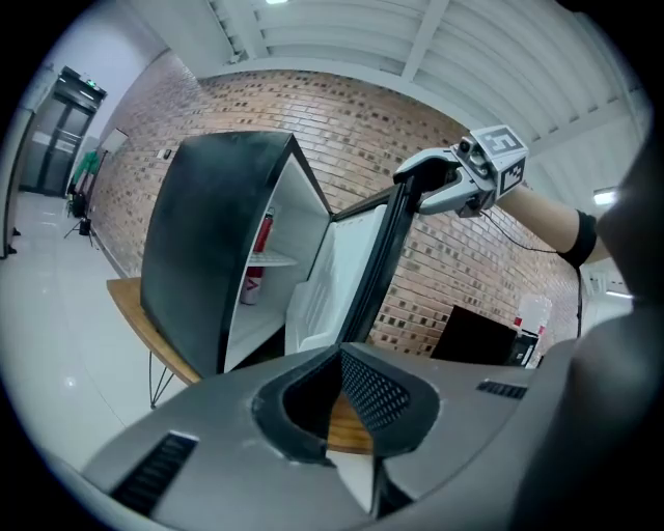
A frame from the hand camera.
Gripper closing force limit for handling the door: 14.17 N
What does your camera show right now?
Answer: A small black fridge stands with its door open on a wooden surface while a hand-held gripper on a person's arm holds the door.
Could you tell me how far apart the fridge at column 198, row 250 and the spot at pixel column 452, row 151 really are? Use a full sentence.
Answer: A string stretched from the fridge at column 198, row 250 to the spot at pixel column 452, row 151 would measure 17in.
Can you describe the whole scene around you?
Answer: A black mini fridge with a white interior sits open on a wooden table, with red and white items inside. A person's arm with a white and black gripper reaches to the fridge door, and your own grey gripper is in the foreground. Behind them are a brick-patterned wall, a white ceiling and a shiny pale floor leading to a dark-framed door.
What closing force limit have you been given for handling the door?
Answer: The closing force limit is 14.17 N.
Depth estimate for the fridge at column 198, row 250, please. Use a full sentence.
Answer: The photo places the fridge at column 198, row 250 at a depth of 8in.
From where the camera sits, does the spot at pixel column 248, row 249 lie nearer than the spot at pixel column 237, row 342? Answer yes or no.
Answer: yes
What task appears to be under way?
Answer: The fridge door is being opened or closed with a gripper.
I'm wondering how far the spot at pixel column 237, row 342 is from the spot at pixel column 385, row 233. Use a full sentence.
Answer: Between the spot at pixel column 385, row 233 and the spot at pixel column 237, row 342, the distance is 16in.
